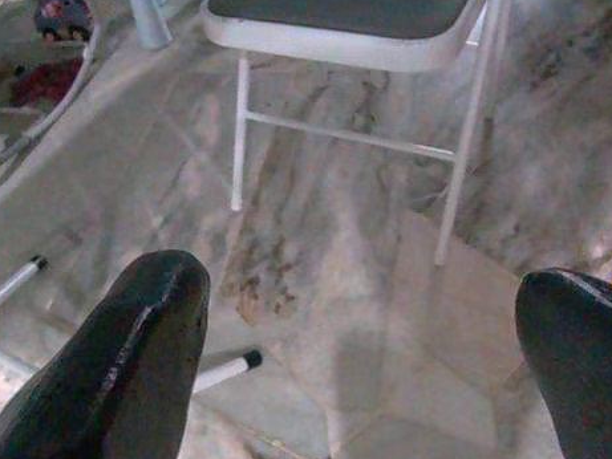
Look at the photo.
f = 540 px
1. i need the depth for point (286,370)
0.839 m.
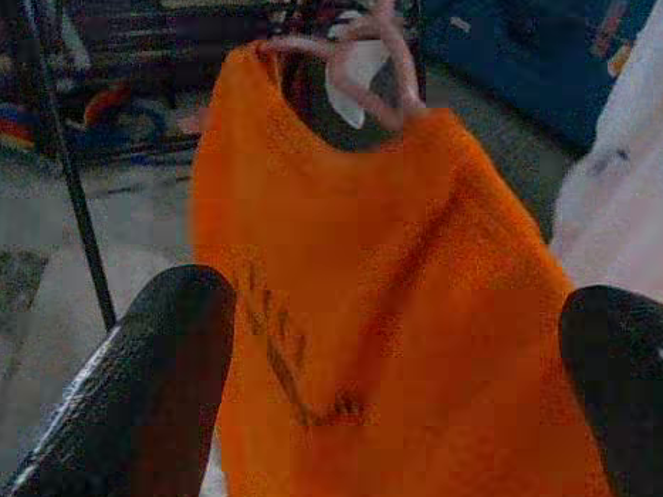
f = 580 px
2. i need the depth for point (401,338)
0.148 m.
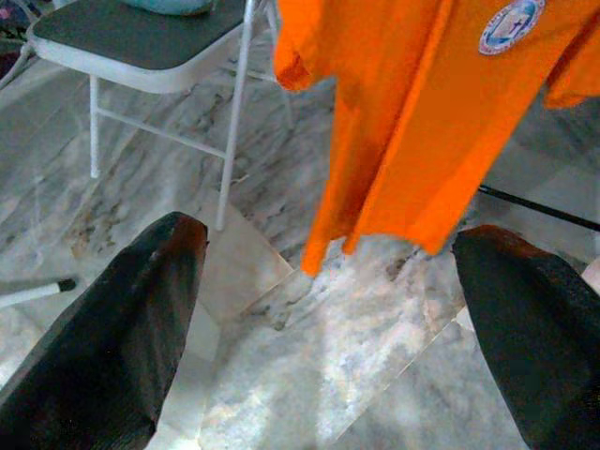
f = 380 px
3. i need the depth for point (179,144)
1.078 m.
